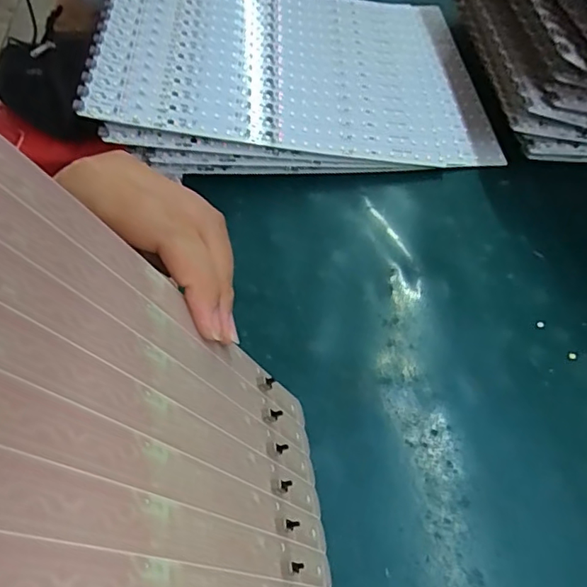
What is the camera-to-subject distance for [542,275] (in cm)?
39.2

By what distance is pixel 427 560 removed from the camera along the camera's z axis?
0.27 meters

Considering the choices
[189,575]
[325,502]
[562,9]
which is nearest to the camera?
[189,575]

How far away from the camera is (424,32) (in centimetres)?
57.2

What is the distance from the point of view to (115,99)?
412mm

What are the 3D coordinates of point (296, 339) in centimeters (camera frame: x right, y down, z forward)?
(0.1, 3.0, 34.8)

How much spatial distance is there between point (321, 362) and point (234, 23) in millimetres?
341

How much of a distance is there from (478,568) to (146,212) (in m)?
0.24

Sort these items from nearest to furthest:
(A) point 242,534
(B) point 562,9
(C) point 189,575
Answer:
1. (C) point 189,575
2. (A) point 242,534
3. (B) point 562,9

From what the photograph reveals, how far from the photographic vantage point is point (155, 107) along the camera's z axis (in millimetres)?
418

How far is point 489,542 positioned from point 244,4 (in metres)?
0.50

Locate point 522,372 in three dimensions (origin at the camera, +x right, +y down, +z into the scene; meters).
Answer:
(0.143, 0.050, 0.343)

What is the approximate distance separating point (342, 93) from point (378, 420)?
0.30 meters

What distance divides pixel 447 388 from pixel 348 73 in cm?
30.8

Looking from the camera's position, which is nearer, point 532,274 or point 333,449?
point 333,449

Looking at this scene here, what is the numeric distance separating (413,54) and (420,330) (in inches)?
12.13

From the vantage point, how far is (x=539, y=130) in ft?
1.42

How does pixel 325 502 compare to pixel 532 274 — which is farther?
pixel 532 274

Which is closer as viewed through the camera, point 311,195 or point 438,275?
point 438,275

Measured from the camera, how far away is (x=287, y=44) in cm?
51.0

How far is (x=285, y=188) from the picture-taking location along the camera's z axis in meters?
0.44

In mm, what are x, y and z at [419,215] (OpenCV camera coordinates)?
(95, -58, 420)

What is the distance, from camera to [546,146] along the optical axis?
17.41 inches
